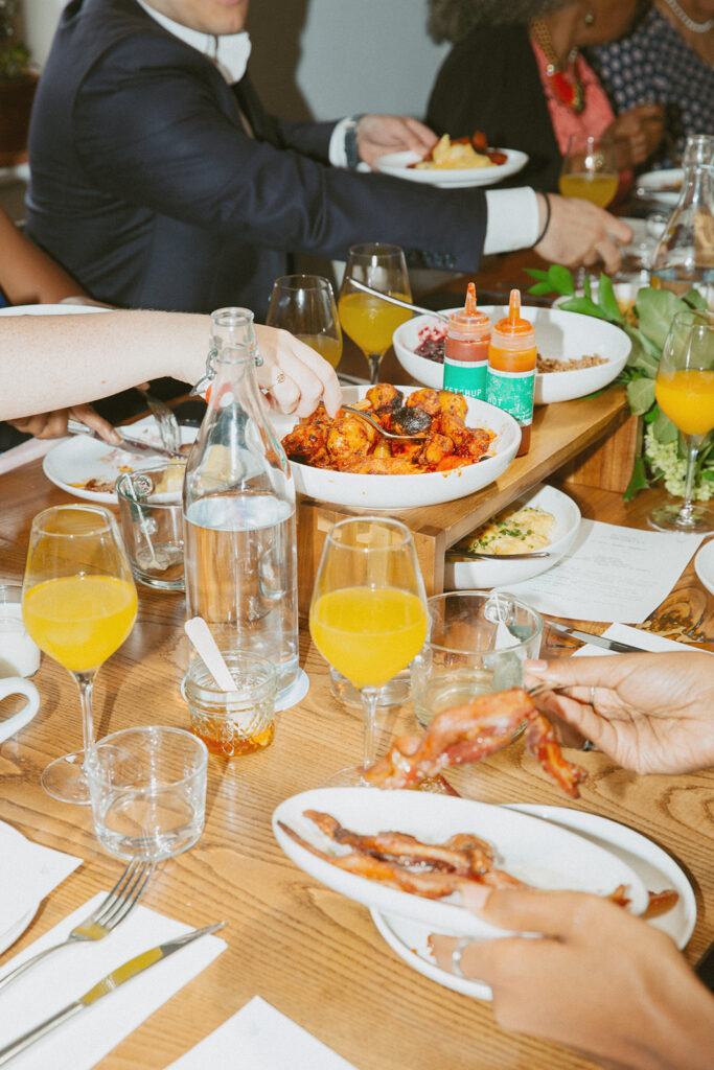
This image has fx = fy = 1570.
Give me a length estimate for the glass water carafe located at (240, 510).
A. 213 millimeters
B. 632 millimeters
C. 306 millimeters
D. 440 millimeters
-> C.
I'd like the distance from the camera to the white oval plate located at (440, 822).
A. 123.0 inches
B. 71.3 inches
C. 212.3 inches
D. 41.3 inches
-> D.
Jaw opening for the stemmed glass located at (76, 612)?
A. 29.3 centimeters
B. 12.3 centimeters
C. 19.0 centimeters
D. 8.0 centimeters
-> D.
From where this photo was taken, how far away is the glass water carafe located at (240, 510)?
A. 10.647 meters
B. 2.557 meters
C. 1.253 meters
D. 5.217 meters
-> C.
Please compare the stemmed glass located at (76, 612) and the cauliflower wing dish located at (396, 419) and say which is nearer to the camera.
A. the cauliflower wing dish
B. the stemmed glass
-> B.
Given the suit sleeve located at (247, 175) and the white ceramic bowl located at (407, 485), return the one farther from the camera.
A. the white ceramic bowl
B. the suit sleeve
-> B.
